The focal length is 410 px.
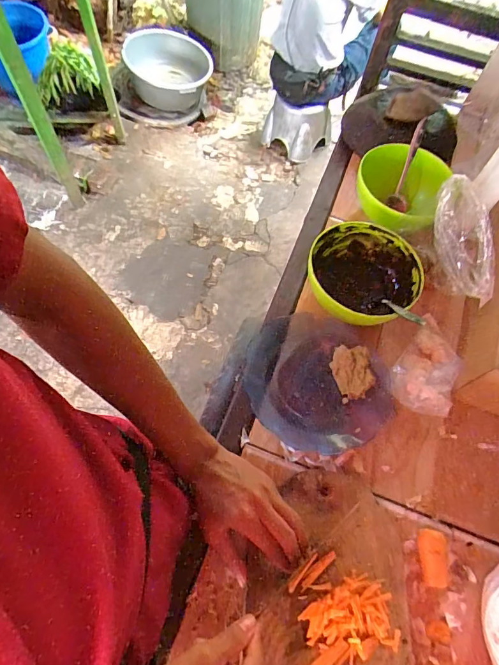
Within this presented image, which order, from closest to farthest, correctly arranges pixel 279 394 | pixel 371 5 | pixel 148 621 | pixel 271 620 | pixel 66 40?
pixel 148 621, pixel 271 620, pixel 279 394, pixel 371 5, pixel 66 40

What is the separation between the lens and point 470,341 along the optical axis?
53.4cm

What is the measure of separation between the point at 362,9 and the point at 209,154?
84.7cm

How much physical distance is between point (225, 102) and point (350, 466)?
2162 millimetres

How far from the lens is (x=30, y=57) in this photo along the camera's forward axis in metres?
1.62

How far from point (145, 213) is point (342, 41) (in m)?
1.09

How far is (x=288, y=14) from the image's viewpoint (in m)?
1.75

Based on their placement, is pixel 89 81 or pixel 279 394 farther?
pixel 89 81

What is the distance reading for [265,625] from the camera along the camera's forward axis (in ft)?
1.32

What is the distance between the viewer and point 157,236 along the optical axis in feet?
5.59

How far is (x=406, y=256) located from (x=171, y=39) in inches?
83.49

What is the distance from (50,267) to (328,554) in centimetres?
39.0

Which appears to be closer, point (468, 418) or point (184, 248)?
point (468, 418)

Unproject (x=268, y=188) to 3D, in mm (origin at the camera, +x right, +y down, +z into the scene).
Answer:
(90, -666, 1877)

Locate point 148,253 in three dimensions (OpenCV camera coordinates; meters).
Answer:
(-0.417, -0.325, 1.675)

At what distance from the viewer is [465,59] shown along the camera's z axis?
78.6 cm

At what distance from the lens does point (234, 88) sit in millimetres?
2228

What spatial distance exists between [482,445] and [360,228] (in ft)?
1.09

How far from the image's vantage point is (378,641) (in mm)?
403

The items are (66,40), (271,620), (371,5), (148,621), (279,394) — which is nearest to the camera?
(148,621)

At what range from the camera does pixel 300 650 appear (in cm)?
39.7

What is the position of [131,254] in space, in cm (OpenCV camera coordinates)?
(-48.3, -31.8, 166.4)

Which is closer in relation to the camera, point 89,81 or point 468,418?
point 468,418
